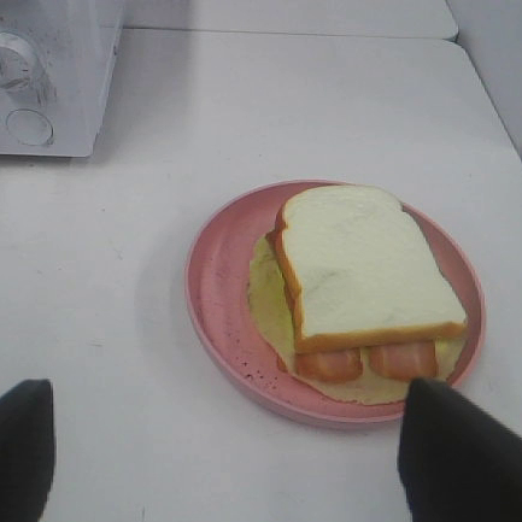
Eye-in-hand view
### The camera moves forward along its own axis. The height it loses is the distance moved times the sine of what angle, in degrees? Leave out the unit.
49

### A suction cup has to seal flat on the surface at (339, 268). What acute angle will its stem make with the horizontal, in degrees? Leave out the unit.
89

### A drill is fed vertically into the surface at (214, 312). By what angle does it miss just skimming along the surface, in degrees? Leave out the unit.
84

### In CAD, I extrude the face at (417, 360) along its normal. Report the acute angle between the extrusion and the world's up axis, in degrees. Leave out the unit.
27

